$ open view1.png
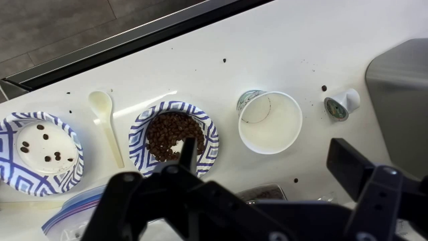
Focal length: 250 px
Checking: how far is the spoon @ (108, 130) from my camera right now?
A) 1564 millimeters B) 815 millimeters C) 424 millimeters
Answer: C
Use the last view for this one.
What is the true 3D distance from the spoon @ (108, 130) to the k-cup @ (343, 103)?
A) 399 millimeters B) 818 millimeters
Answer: A
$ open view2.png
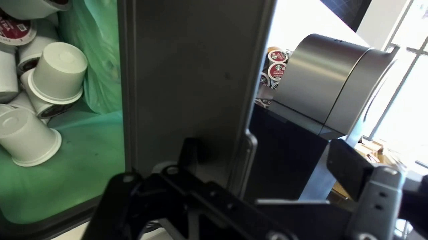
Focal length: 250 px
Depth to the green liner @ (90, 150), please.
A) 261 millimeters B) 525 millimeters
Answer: A
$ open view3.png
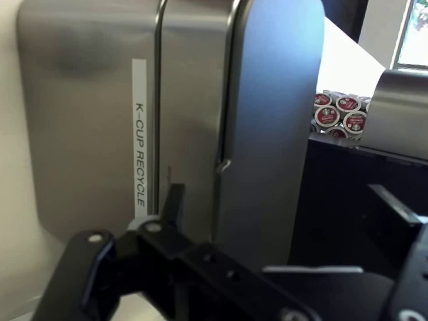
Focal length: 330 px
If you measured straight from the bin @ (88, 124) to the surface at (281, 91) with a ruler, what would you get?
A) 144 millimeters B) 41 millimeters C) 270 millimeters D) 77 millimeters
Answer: A
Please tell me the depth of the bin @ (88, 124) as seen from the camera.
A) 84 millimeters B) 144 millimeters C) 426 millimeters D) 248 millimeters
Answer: D
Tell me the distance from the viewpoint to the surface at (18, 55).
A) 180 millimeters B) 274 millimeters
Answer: B
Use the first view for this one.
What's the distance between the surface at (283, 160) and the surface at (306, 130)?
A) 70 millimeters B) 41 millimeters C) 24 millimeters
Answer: A
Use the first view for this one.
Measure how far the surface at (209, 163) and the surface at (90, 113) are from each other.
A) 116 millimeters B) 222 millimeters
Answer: B
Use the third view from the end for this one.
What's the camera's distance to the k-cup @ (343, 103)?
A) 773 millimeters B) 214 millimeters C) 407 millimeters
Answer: C
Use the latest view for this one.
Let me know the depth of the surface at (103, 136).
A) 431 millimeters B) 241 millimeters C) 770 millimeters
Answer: B
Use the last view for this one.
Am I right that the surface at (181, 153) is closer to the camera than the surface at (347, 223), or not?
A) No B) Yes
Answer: B
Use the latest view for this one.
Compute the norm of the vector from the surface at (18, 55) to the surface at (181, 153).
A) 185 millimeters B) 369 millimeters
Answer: A
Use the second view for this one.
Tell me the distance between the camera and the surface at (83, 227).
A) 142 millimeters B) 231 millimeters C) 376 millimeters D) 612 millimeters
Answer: B
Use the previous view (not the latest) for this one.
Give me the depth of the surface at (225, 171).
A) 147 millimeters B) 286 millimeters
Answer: A
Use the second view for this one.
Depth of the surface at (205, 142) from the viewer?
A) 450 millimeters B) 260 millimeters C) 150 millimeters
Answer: C
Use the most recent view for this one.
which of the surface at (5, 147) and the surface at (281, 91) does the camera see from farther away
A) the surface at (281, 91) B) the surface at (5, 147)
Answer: B
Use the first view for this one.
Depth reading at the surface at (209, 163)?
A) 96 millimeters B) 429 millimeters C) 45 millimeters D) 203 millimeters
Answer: B
